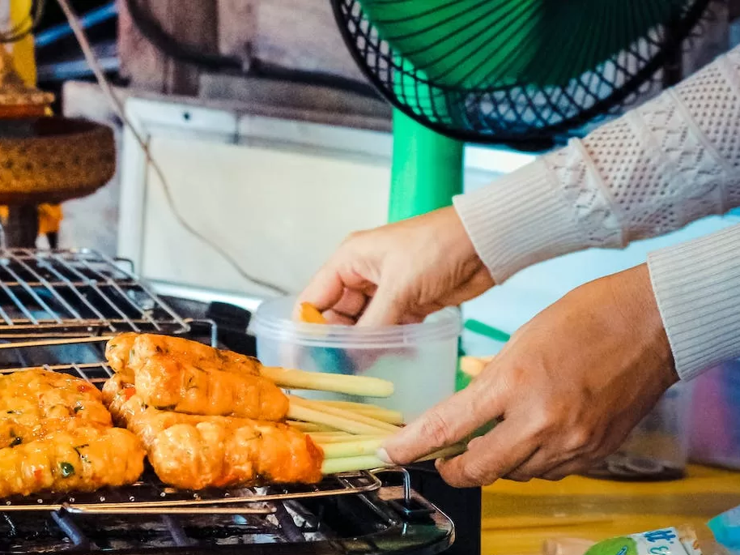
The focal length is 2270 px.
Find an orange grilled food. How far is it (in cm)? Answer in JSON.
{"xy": [214, 445], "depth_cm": 128.1}
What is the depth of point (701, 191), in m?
1.59
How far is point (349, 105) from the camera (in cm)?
268.7
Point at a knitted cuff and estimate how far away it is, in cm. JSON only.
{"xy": [720, 299], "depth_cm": 130.5}
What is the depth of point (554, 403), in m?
1.29
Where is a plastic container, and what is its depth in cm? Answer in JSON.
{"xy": [365, 352], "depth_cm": 151.5}
